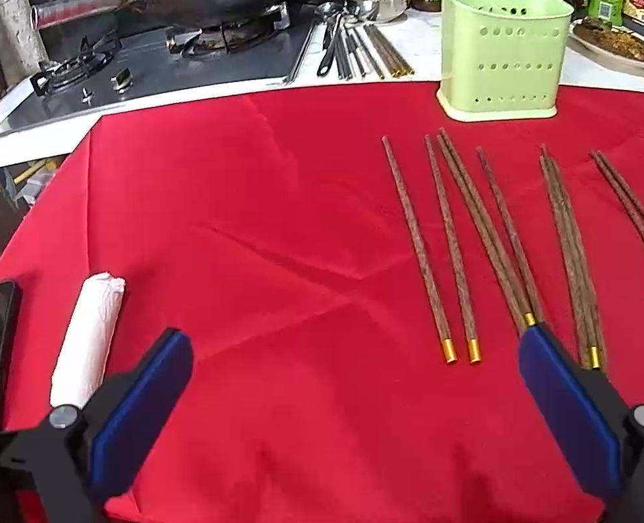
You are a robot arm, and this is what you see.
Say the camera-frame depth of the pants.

I can't see the pants here.

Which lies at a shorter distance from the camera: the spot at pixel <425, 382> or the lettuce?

I can't spot any lettuce.

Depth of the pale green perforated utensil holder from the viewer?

351 mm

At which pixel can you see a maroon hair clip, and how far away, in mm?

This image doesn't seem to have a maroon hair clip in it.

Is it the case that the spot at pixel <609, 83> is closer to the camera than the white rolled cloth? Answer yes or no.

no

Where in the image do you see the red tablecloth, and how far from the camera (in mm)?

<256, 251>, 326 mm

